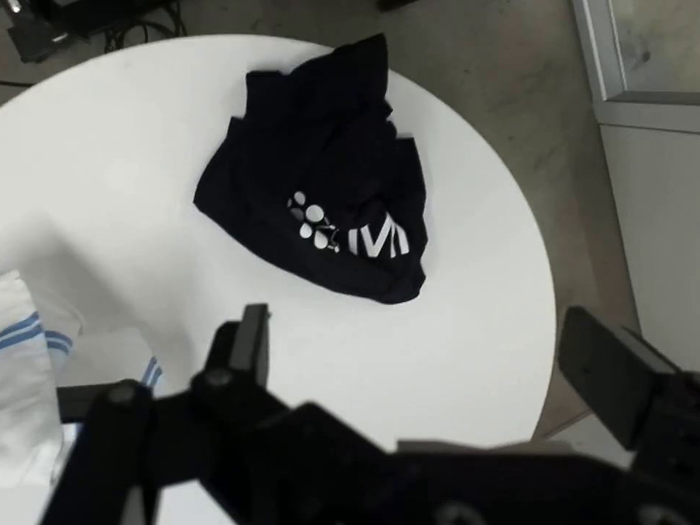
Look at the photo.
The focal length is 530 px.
Which is farther from the spot the photo was taken from, the table @ (84, 153) or the spot at (298, 322)? The spot at (298, 322)
Which is farther from the spot the photo was taken from, the spot at (94, 39) or the spot at (623, 221)? The spot at (623, 221)
Which is farther from the spot the photo was taken from, the spot at (176, 361) or the spot at (699, 296)? The spot at (699, 296)
Which is farther from the spot the photo was taken from, the spot at (0, 332) or the spot at (405, 317)? The spot at (405, 317)
Tell me the distance between the spot at (405, 317) and the spot at (699, 296). 127.9 centimeters
what's the real distance the table @ (84, 153) to the spot at (176, 361) 27.4 centimeters
Distance, the spot at (623, 221) to the spot at (298, 322)? 142.4 centimeters
